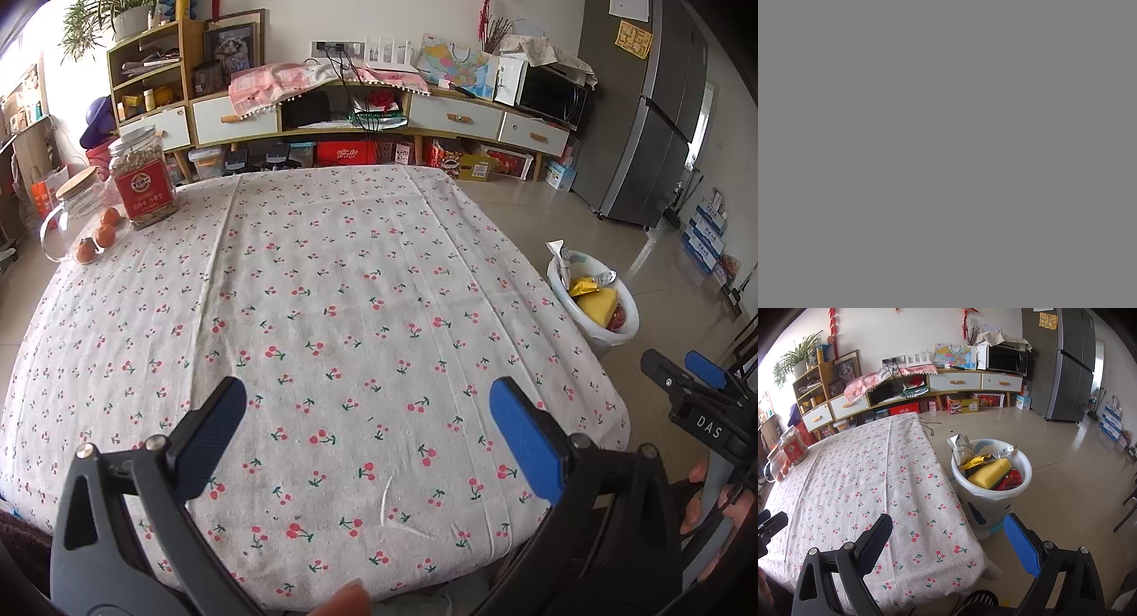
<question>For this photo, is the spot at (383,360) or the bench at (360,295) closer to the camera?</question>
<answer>spot at (383,360)</answer>
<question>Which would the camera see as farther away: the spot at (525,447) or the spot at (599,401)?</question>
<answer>spot at (599,401)</answer>
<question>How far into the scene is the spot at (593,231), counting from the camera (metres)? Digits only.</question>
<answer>1.143</answer>
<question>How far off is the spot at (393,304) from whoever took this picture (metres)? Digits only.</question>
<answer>0.291</answer>
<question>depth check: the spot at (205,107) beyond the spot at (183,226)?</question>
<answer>yes</answer>
